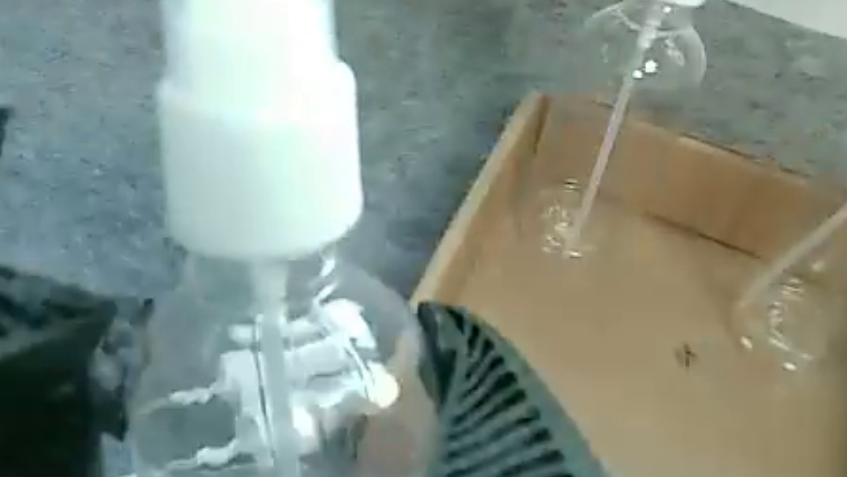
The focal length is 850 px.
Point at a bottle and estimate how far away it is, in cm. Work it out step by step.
Location: (637, 59)
Endpoints: (587, 20), (694, 89)
Apparent span = sqrt((694 - 587)^2 + (89 - 20)^2) = 127 px
Actual span: about 3.8 cm
Depth = focal length * actual span / apparent span = 850 * 3.8 / 127 = 25.4 cm
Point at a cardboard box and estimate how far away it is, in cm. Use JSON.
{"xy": [751, 468], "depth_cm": 25.9}
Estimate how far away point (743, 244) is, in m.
0.31
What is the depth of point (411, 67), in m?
0.39
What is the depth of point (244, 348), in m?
0.10
